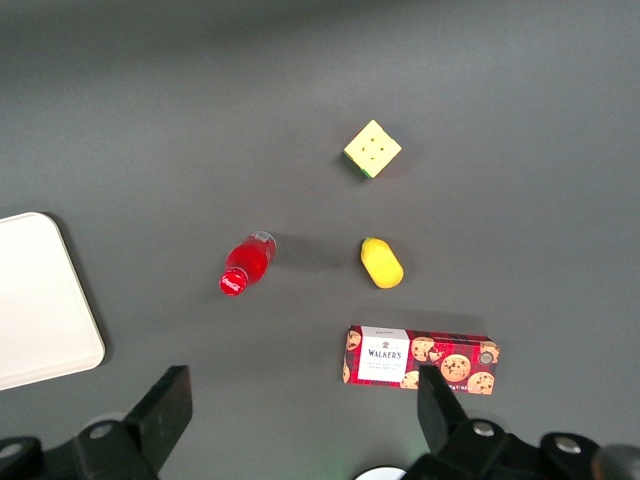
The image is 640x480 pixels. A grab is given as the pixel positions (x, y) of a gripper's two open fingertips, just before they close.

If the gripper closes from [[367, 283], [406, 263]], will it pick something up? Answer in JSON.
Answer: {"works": true}

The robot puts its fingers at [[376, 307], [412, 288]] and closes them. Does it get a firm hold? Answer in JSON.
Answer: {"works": false, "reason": "misses"}

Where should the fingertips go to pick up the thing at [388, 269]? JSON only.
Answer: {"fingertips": [[361, 271], [397, 249]]}

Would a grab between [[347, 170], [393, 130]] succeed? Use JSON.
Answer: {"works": true}

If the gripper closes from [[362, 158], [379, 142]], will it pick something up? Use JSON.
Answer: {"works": false, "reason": "too_narrow"}

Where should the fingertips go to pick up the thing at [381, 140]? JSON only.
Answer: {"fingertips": [[350, 131], [388, 168]]}

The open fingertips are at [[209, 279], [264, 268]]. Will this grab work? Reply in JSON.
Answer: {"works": true}

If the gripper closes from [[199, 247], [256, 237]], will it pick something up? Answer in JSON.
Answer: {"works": false, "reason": "misses"}

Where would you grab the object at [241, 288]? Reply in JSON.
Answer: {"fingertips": [[215, 269], [260, 284]]}

